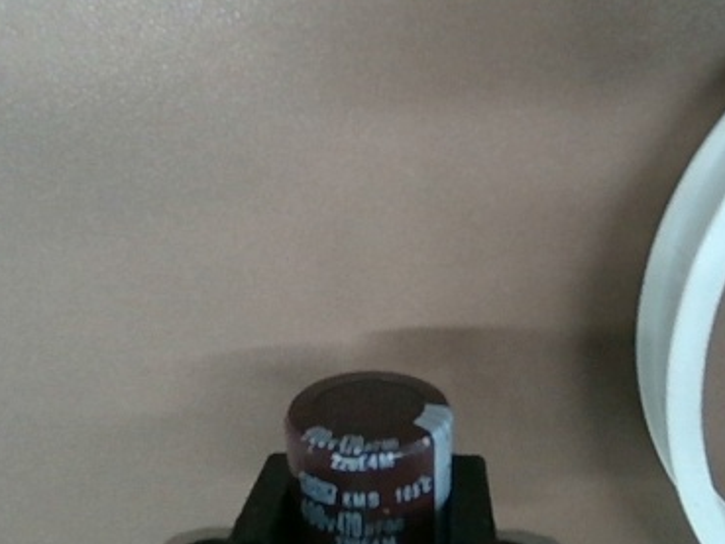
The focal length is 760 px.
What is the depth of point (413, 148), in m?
0.16
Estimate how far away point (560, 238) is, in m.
0.17
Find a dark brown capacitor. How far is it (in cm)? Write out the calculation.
Position in the image: (364, 515)
Edge pixels: (301, 521), (445, 521)
Apparent span = 445 - 301 = 144 px
Actual span ≈ 2.5 cm
Distance from the camera = focal length · actual span / apparent span = 760 · 2.5 / 144 = 13.2 cm
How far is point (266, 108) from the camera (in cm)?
15.9
